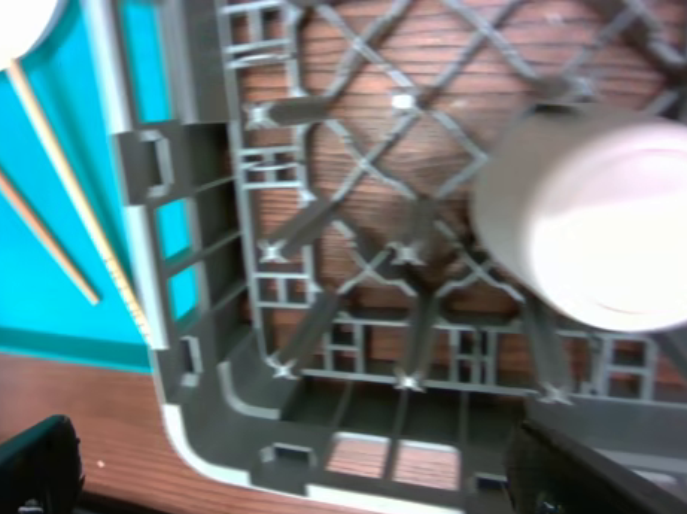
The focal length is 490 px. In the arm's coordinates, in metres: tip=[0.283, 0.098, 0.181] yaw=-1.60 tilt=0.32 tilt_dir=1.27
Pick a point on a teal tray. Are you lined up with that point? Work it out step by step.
Teal tray: pixel (6, 306)
Going straight down, the gripper lands at: (399, 221)
Gap right in the picture: about -0.305 m
Gap up in the picture: about -0.096 m
Picture right, in the arm's axes = (cos(yaw), sin(yaw)) = (cos(-1.60), sin(-1.60)) = (-0.029, -1.000)
Picture up, in the arm's axes = (-sin(yaw), cos(yaw)) = (1.000, -0.029)
Move = gap right * picture right + gap up * picture up = -0.305 * (-0.029, -1.000) + (-0.096) * (1.000, -0.029) = (-0.087, 0.308) m
Goal = tip + move = (0.283, 0.098) + (-0.087, 0.308) = (0.196, 0.406) m
Distance to move = sqrt((-0.087)^2 + 0.308^2) = 0.320 m
Lined up (within 0.02 m)? 0.320 >= 0.02, so no
